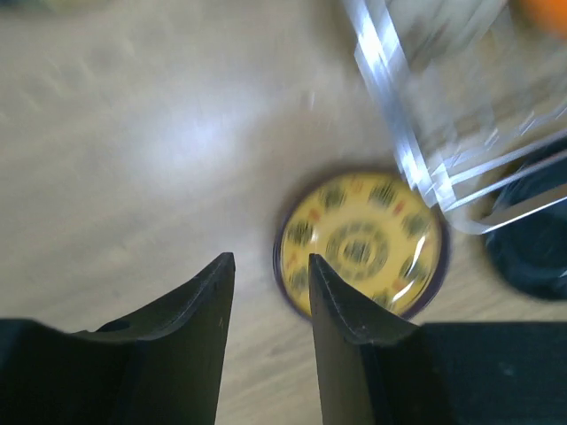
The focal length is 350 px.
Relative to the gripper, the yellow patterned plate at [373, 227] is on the right.
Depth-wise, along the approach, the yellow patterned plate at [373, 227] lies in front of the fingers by 10.5 centimetres.
